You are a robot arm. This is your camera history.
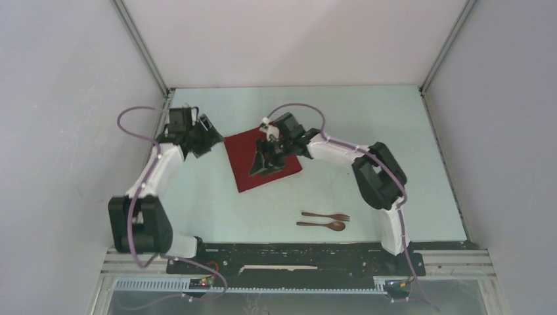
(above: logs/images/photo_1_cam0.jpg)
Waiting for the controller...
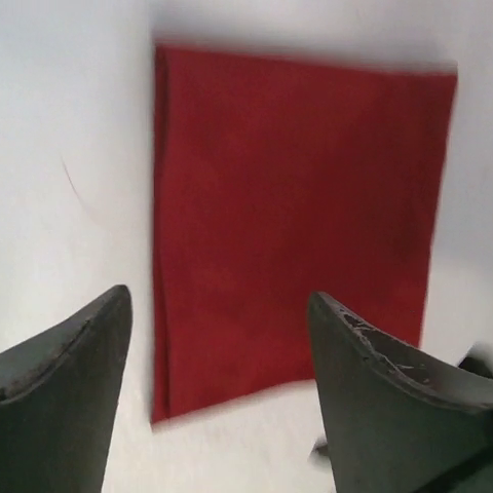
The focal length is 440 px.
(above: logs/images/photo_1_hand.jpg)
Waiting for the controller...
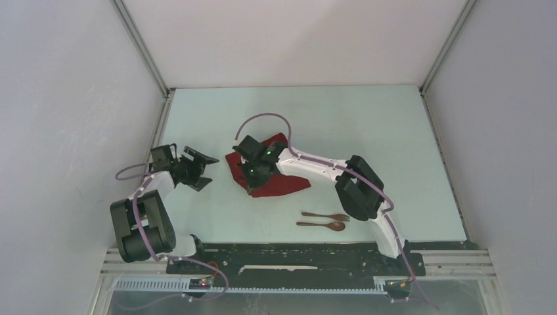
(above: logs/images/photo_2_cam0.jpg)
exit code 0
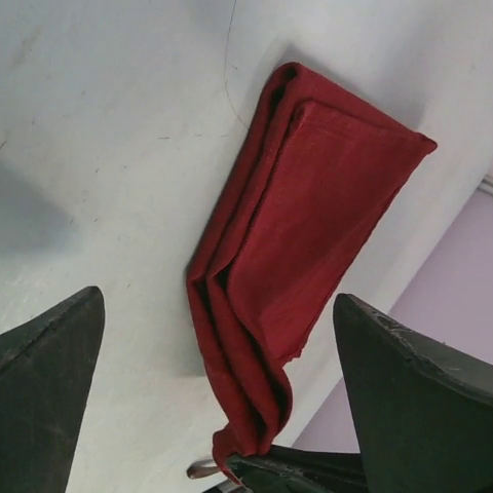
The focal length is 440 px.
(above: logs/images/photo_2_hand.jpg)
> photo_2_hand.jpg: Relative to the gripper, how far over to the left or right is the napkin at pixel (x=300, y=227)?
Laterally, the napkin at pixel (x=300, y=227) lies away from the gripper tips by 49 mm right.
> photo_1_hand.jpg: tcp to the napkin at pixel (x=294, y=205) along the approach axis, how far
Counting only the direction the gripper points, the napkin at pixel (x=294, y=205) is ahead of the jaw tips by 142 mm.
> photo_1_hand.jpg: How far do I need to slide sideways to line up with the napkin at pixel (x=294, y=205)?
To be in line with the napkin at pixel (x=294, y=205), the fingertips should slide 53 mm right.
